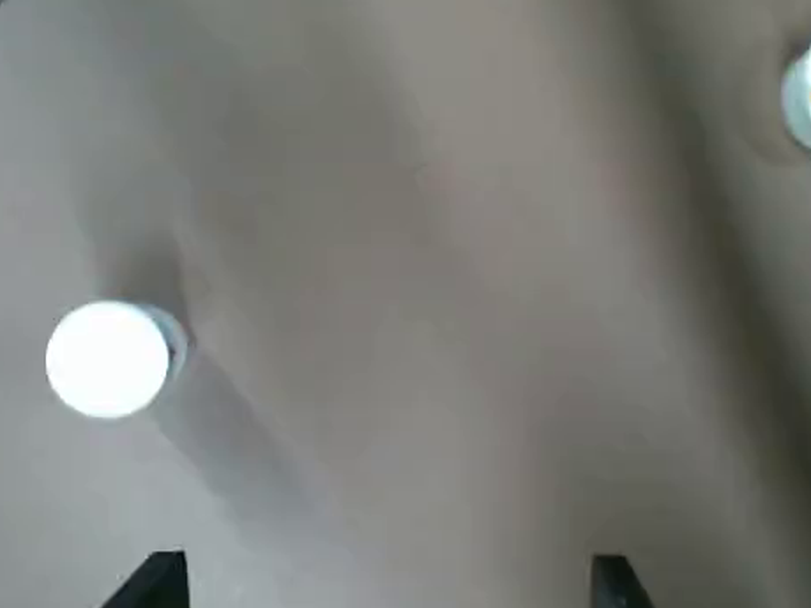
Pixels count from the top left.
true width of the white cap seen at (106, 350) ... 6 centimetres
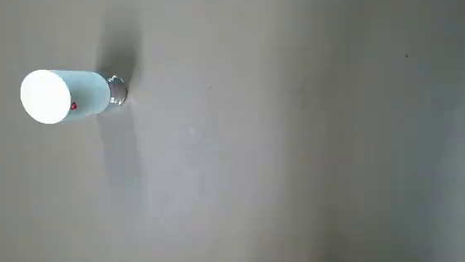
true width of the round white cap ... 5 centimetres
